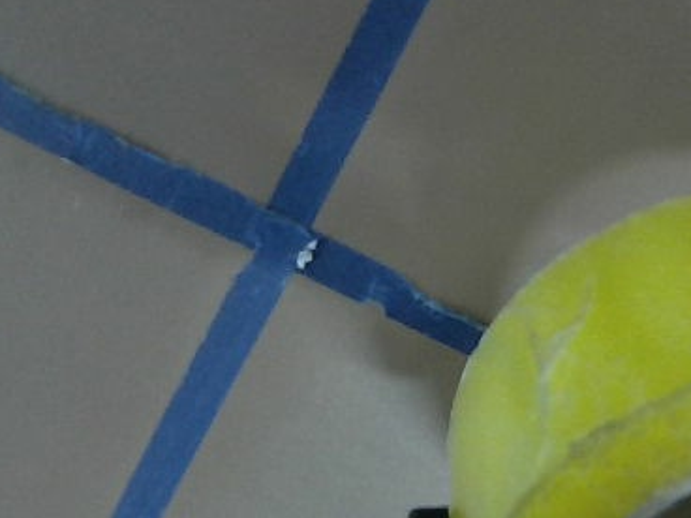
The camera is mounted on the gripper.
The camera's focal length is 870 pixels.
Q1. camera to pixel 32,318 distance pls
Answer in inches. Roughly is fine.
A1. roughly 7in

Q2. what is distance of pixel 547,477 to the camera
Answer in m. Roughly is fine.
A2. roughly 0.11m

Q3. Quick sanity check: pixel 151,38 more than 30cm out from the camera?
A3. no

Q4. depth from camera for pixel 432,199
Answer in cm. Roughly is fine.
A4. roughly 17cm

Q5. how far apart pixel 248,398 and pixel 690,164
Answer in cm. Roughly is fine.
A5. roughly 10cm

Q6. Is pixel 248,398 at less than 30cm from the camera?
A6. yes

